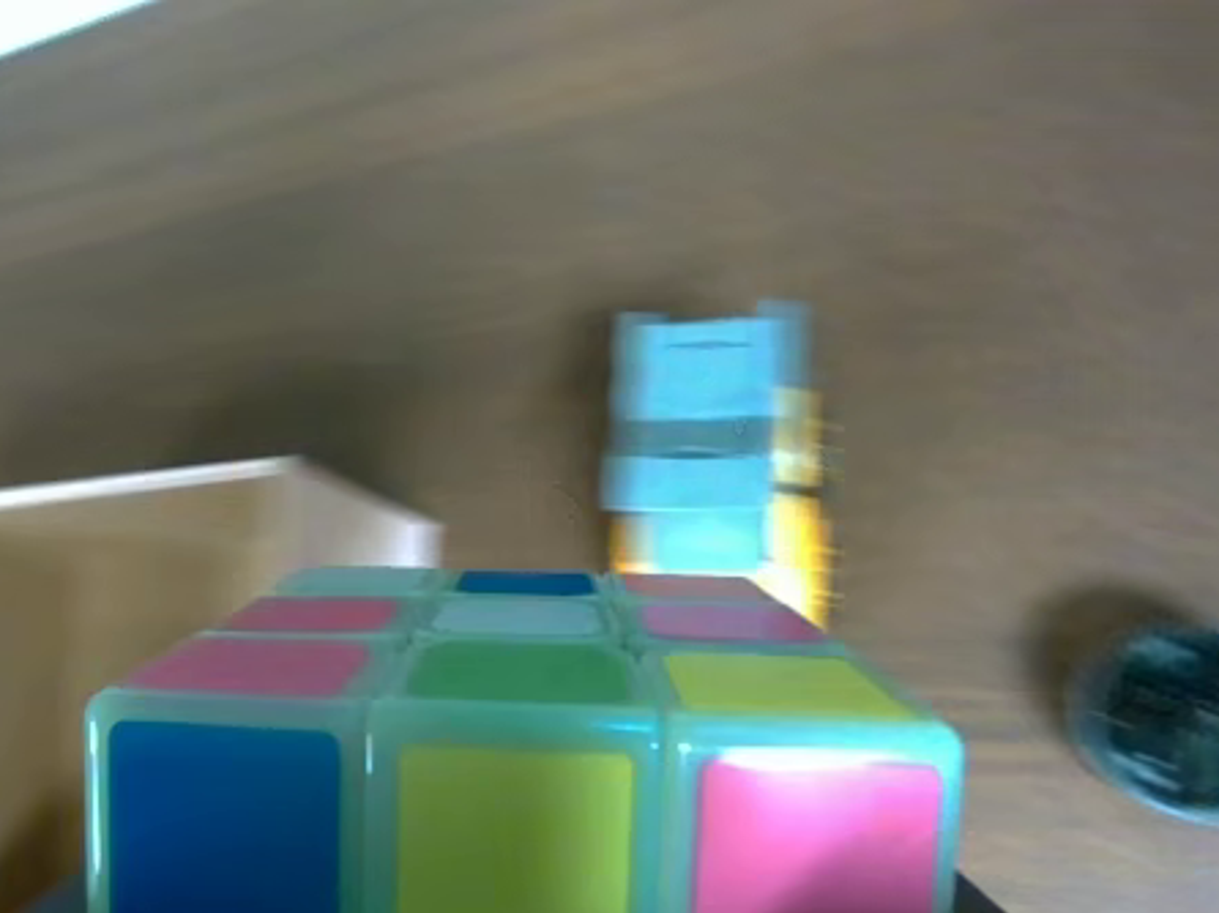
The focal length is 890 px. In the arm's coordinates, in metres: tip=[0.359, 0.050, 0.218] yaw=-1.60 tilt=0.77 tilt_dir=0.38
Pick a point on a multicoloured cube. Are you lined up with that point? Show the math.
Multicoloured cube: at (468, 777)
Spot straight below the gripper: (485, 814)
Gap right in the picture ≈ 0.015 m
Gap up in the picture ≈ 0.006 m
Picture right, in the arm's axes = (cos(yaw), sin(yaw)) = (cos(-1.60), sin(-1.60)) = (-0.029, -1.000)
Picture up, in the arm's axes = (-sin(yaw), cos(yaw)) = (1.000, -0.029)
Move = gap right × picture right + gap up × picture up = 0.015 × (-0.029, -1.000) + 0.006 × (1.000, -0.029) = (0.006, -0.015) m
Target = tip + move = (0.359, 0.050) + (0.006, -0.015) = (0.365, 0.035) m
Length of the move = √(0.006² + (-0.015)²) = 0.016 m
Lined up (within 0.02 m)? 0.016 < 0.02, so yes
